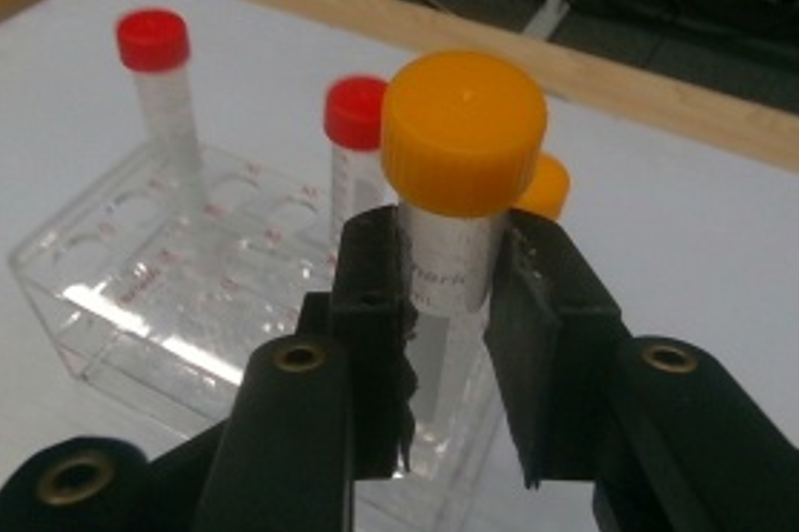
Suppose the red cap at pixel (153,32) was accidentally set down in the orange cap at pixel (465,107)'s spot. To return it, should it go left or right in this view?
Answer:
left
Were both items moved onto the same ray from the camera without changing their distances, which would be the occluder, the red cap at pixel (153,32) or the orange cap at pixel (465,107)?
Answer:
the orange cap
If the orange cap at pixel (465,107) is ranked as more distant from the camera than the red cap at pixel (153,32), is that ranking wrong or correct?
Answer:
wrong
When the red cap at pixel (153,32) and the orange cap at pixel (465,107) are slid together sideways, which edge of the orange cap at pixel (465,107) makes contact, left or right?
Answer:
left
